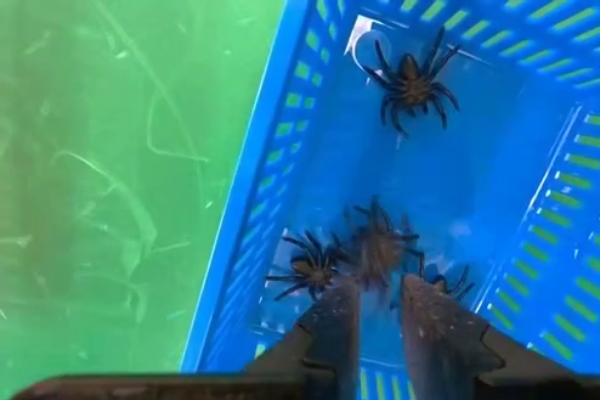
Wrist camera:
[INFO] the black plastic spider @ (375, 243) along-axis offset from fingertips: 38 mm
